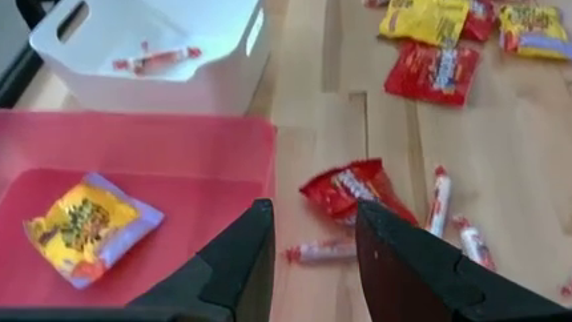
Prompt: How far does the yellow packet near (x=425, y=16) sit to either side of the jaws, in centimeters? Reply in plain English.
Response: Relative to the jaws, the side-to-side position of the yellow packet near (x=425, y=16) is 14.1 centimeters right.

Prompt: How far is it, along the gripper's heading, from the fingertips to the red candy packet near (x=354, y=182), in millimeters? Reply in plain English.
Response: Looking down the gripper's axis, the fingertips are behind the red candy packet near (x=354, y=182) by 193 millimeters.

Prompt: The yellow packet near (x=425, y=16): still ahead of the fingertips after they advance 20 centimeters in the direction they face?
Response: Yep.

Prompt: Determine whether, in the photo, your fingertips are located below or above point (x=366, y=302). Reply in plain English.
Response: In the photo, the fingertips are above point (x=366, y=302).

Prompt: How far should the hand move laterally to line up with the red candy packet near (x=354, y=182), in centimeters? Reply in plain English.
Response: Seen from the wrist camera, the red candy packet near (x=354, y=182) is offset from the fingertips by 4.7 centimeters right.

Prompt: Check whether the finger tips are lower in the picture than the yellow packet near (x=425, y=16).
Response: Yep.

